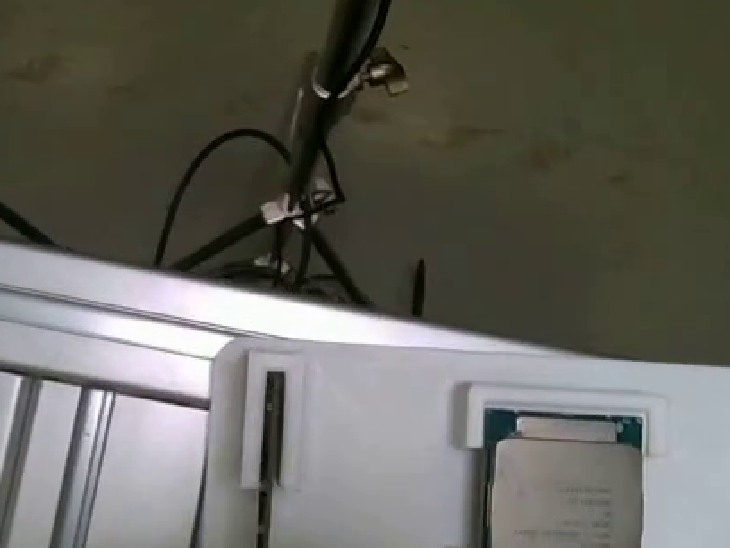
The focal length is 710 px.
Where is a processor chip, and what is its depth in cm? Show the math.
Position in the image: (562, 473)
Opposite edges: (486, 505), (642, 511)
Span in pixels = sqrt((642 - 486)^2 + (511 - 505)^2) = 156 px
Real span ≈ 4.3 cm
Depth = focal length * real span / span in pixels = 710 * 4.3 / 156 = 19.6 cm
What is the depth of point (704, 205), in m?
1.14
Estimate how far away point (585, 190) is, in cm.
113.3
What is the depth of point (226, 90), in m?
1.11
